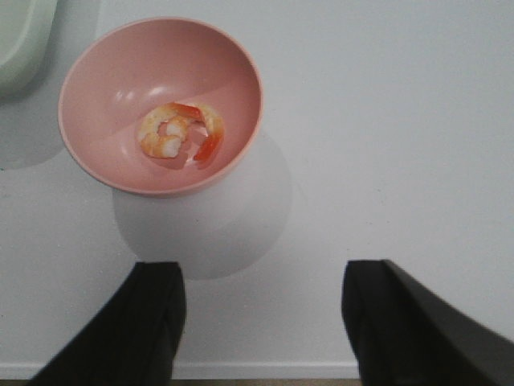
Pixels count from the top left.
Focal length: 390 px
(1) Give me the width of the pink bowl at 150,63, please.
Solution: 0.132 m
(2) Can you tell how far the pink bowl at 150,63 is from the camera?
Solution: 0.304 m
